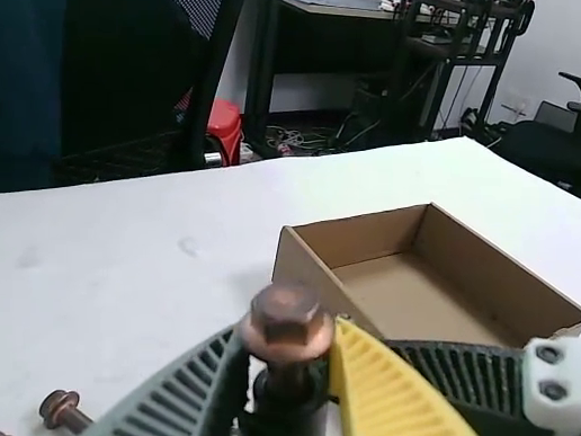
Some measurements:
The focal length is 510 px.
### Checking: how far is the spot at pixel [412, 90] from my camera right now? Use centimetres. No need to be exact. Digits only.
247

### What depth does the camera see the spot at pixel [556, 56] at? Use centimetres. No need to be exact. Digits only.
268

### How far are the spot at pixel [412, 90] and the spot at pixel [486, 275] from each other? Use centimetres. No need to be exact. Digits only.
220

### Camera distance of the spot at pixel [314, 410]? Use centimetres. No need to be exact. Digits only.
12

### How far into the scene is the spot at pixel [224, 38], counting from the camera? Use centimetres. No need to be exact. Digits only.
73

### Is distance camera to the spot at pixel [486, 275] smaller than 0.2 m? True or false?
False

